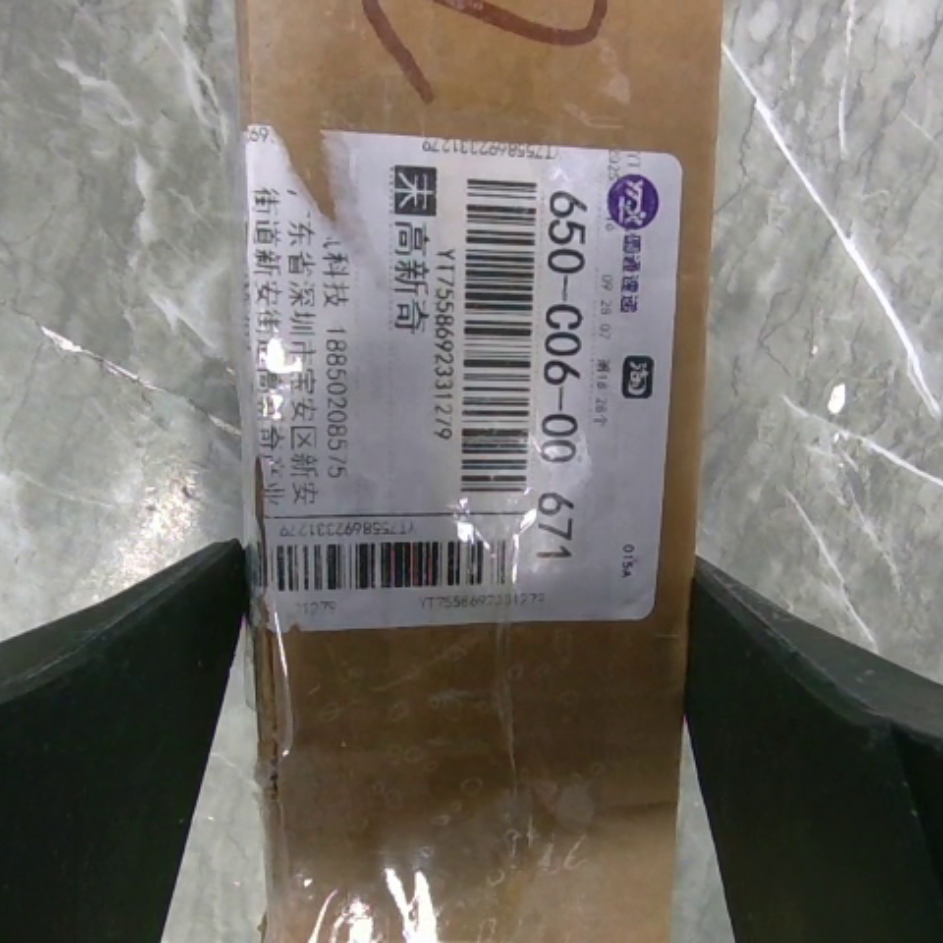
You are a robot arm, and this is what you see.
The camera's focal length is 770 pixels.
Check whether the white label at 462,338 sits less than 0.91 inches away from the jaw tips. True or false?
false
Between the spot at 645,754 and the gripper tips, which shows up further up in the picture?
the gripper tips
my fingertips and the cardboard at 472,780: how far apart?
1.6 inches
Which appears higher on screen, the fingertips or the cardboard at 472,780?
the fingertips
